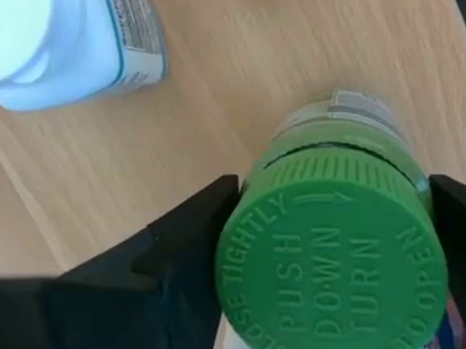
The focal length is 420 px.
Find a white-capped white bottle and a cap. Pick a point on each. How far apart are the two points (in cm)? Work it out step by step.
White-capped white bottle: pixel (19, 15), depth: about 8.3 cm
Cap: pixel (331, 261), depth: about 7.6 cm
Offset in the image plane: about 7.8 cm
Depth offset = 8.3 - 7.6 = 0.7 cm
Distance = sqrt(offset in the image plane^2 + depth offset^2) = sqrt(7.8^2 + 0.7^2) = 7.8 cm
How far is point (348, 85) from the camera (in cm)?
17.0
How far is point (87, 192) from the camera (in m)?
0.170
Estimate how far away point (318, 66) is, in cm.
16.9
